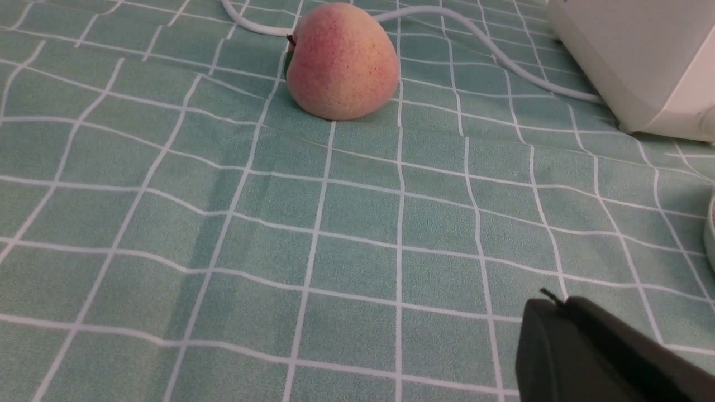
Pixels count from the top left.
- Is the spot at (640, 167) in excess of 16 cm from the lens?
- yes
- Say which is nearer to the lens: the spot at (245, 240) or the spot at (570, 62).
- the spot at (245, 240)
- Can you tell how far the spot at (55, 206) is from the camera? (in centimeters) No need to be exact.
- 26 cm
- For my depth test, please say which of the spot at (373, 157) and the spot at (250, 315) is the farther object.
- the spot at (373, 157)
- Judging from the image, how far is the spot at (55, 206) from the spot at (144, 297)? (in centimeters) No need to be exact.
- 7 cm
